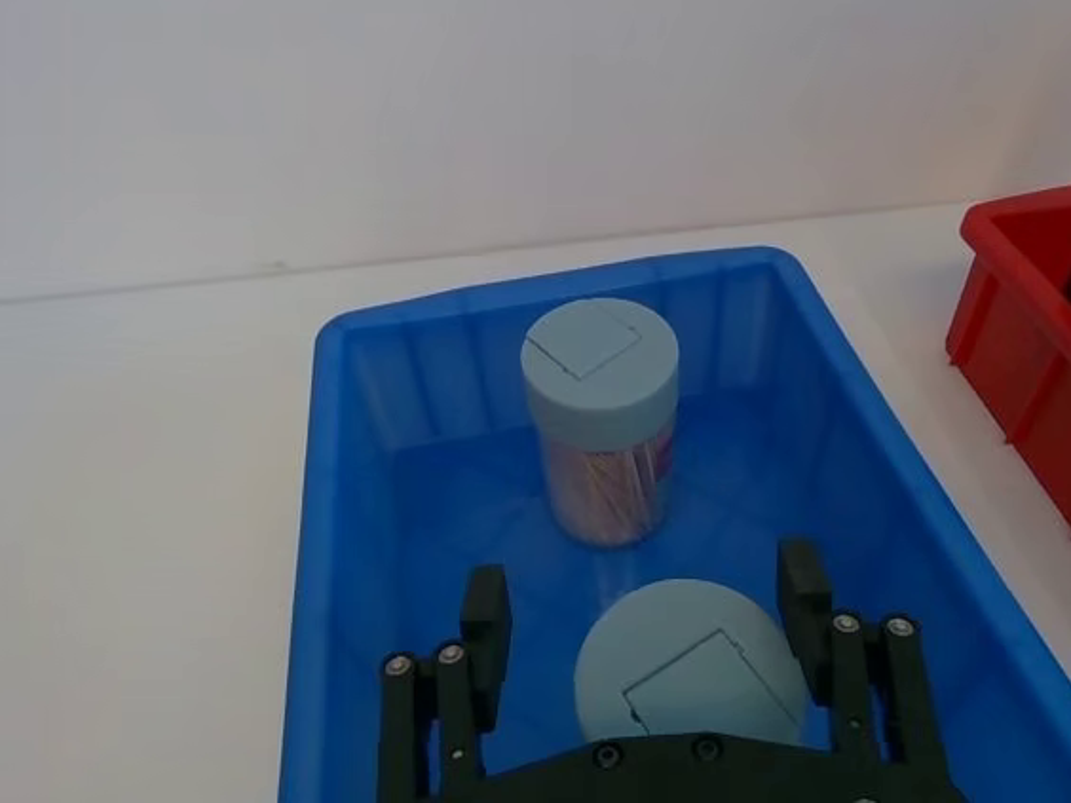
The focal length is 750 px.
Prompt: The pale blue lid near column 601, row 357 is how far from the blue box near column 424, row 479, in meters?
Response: ~0.108 meters

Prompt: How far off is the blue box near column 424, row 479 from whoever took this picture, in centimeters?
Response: ~28.4 centimeters

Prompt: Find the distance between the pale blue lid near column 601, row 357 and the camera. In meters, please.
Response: ~0.216 meters

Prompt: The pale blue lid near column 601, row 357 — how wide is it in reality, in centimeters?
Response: ~4.3 centimeters

